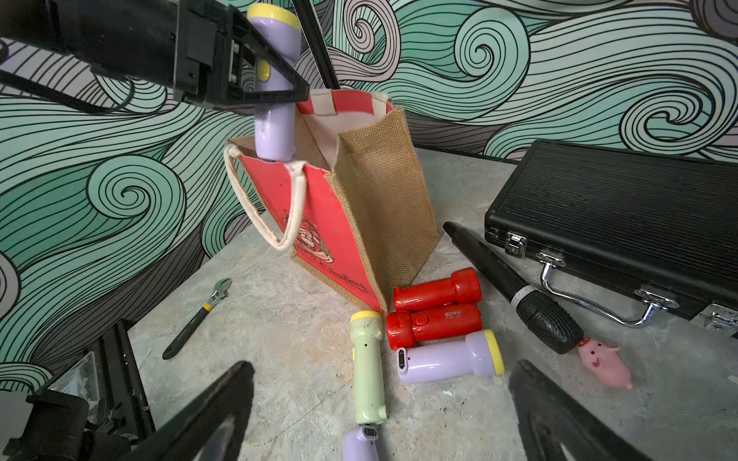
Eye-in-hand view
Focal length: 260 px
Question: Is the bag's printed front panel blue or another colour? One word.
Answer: Red

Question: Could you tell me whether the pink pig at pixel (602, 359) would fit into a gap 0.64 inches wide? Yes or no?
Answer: No.

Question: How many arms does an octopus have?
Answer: An octopus has eight arms.

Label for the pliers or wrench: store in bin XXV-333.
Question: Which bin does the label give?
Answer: The label gives bin XXV-333.

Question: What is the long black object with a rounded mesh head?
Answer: A microphone

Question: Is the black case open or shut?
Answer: The black case is shut.

